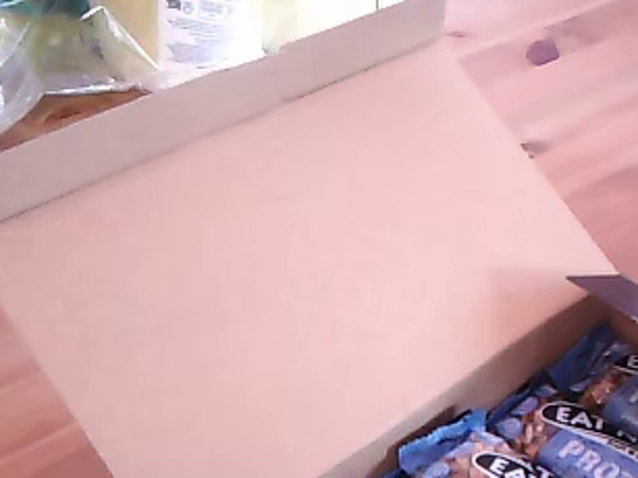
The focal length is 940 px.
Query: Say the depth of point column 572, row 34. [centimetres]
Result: It's 78.1 cm away.
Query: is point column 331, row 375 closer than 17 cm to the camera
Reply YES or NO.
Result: NO
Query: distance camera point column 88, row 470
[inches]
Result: Roughly 17.9 in from the viewpoint.
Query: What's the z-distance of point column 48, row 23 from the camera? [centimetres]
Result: Its depth is about 70.4 cm.
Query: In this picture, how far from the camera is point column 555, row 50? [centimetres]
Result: That's 76.3 cm.
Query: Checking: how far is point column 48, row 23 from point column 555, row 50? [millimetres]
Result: The distance is about 382 mm.
